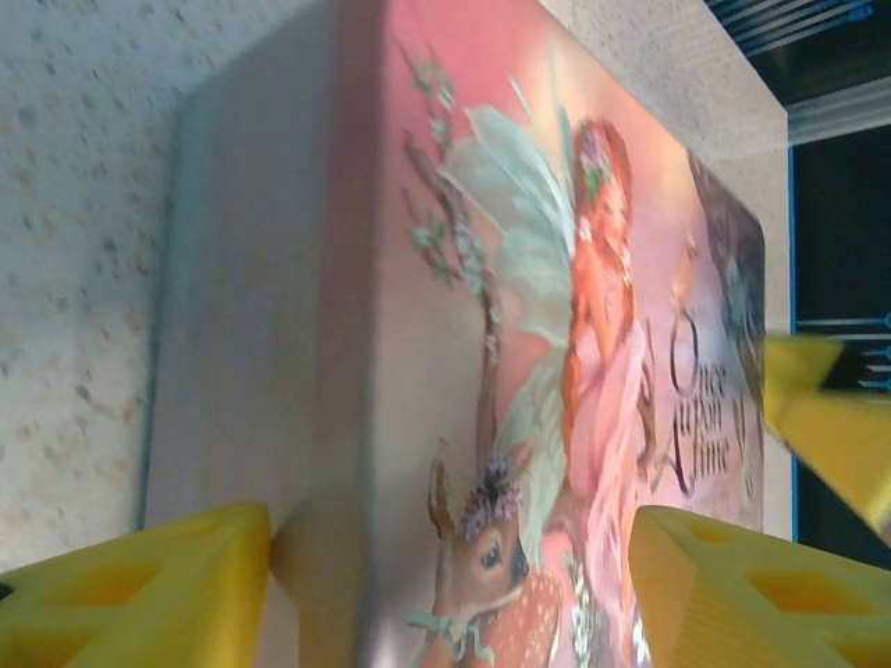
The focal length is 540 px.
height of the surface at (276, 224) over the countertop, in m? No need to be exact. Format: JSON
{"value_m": 0.07}

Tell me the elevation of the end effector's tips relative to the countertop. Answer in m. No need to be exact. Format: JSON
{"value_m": 0.09}

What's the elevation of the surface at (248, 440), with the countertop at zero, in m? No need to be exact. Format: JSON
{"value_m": 0.06}

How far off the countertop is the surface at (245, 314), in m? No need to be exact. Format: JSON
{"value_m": 0.06}

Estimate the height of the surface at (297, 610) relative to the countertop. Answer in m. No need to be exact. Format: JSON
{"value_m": 0.08}

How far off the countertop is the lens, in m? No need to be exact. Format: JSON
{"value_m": 0.16}

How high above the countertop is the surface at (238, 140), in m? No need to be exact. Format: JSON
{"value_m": 0.05}

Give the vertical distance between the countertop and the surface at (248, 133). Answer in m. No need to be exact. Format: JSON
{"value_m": 0.05}

